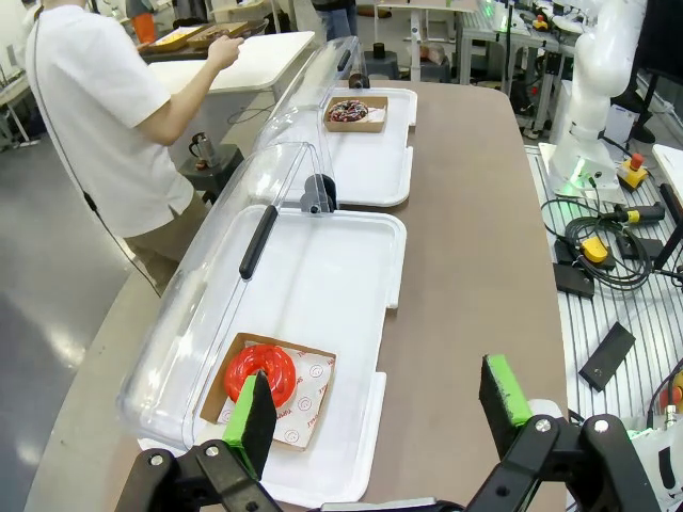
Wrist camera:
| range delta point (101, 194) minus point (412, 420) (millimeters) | 272 |
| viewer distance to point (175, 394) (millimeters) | 325 |
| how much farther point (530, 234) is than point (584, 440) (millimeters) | 540 |
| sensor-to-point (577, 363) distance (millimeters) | 604 |
